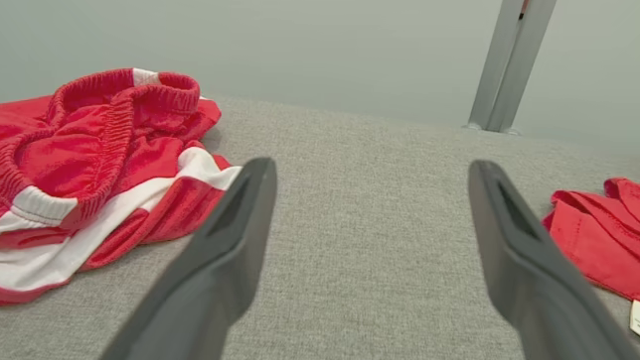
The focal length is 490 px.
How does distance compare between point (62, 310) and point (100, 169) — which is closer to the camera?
point (62, 310)

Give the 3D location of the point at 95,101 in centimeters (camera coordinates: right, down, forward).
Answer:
(-15.4, -5.5, 34.2)

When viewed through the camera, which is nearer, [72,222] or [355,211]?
[72,222]

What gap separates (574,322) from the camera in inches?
2.62

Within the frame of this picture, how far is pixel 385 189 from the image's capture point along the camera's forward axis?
0.344 meters

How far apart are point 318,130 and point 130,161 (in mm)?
175

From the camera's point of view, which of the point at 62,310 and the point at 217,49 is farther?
the point at 217,49

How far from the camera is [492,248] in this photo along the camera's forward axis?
0.280ft

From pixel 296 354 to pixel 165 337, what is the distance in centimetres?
17.4

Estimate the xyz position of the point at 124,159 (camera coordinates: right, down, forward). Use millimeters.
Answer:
(-109, -12, 280)

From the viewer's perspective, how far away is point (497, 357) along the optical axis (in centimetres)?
23.7

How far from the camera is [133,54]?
0.755 metres

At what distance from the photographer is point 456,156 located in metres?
0.404

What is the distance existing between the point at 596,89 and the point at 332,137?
1.761 feet

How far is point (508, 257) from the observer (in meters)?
0.078

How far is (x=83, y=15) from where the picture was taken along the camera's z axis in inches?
28.71

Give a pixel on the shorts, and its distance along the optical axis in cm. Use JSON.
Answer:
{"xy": [49, 174], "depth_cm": 25.9}

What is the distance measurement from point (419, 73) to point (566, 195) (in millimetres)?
438
